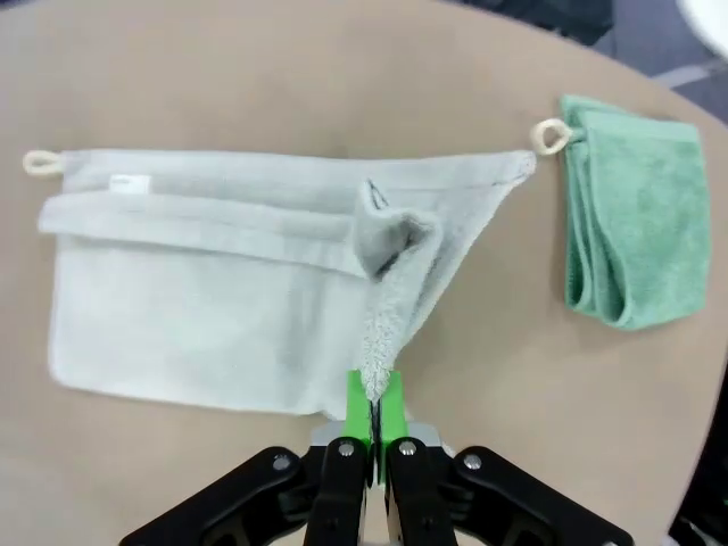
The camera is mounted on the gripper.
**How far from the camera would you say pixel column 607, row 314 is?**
around 28.2 centimetres

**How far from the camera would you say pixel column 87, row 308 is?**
around 24.5 centimetres

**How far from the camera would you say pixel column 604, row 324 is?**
around 31.1 centimetres

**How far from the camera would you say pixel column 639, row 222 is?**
around 27.9 centimetres

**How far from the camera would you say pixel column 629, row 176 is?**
around 27.6 centimetres

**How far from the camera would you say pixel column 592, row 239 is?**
around 28.0 centimetres

